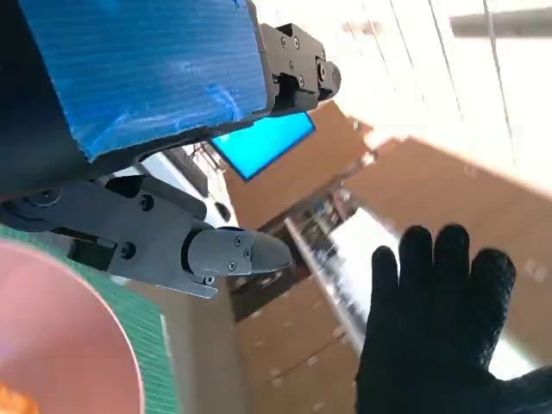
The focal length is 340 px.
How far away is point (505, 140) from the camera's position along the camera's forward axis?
323.2 centimetres

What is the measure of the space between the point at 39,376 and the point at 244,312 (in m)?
2.687

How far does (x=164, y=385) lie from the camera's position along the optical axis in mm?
475

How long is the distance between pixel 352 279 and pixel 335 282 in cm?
13.3

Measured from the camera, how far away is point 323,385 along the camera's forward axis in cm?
209.5

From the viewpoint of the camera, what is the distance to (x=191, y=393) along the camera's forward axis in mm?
1745

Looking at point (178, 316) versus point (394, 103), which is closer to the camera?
point (178, 316)

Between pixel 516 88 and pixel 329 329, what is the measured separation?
8.472 ft

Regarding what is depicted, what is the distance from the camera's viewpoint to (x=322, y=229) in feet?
10.781

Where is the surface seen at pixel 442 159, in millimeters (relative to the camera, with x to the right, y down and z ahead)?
(1628, -477, 3262)

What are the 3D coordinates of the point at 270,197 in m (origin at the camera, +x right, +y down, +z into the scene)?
(-0.047, -0.125, 3.508)

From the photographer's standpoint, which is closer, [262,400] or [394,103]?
[262,400]

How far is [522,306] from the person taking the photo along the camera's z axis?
191.5cm

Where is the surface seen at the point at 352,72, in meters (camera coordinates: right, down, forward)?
(0.992, -1.759, 4.319)

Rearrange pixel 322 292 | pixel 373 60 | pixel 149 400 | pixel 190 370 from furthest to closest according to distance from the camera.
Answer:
pixel 373 60 → pixel 322 292 → pixel 190 370 → pixel 149 400

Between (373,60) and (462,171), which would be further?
(373,60)

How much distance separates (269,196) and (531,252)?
2.219m

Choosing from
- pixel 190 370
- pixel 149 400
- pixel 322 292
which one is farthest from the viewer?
pixel 322 292

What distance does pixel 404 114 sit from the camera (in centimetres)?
439.2

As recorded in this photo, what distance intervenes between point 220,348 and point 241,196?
1670mm

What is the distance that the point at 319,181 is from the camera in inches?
137.16

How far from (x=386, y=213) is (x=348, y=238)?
408mm

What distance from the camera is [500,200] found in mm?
2563
